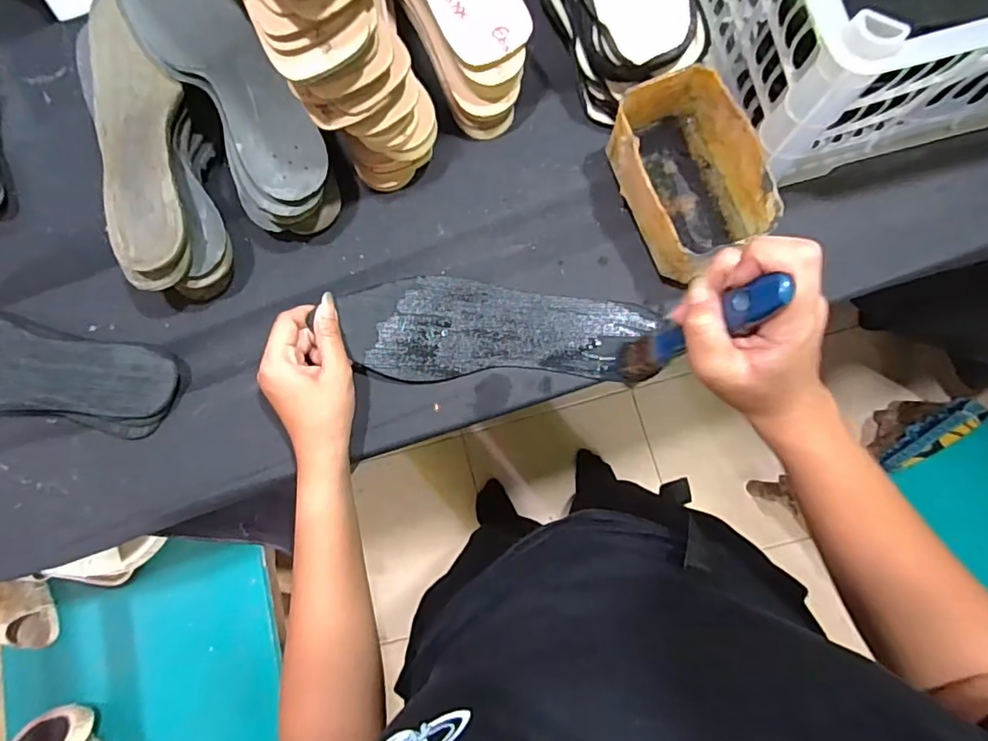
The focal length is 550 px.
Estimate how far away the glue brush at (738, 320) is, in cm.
31.5
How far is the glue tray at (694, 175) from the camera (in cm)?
38.6
